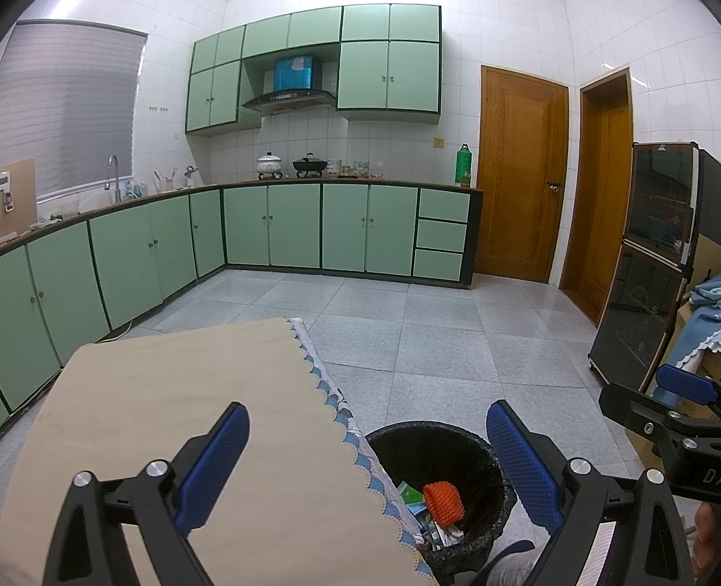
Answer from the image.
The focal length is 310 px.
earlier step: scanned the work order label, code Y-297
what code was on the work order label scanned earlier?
it was Y-297

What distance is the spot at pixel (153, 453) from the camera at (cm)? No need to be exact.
Around 28 centimetres.

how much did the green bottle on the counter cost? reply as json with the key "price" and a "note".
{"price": null, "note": "can't tell the price from a photo"}

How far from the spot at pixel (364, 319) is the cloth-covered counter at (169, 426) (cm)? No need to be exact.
Approximately 145 centimetres.

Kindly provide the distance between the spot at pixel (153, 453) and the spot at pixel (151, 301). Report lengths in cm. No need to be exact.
Looks like 181 centimetres.

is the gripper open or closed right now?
it's open

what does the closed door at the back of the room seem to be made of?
it looks like it's made of brown wood.

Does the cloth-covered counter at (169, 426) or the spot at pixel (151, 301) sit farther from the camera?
The farther one is the spot at pixel (151, 301).

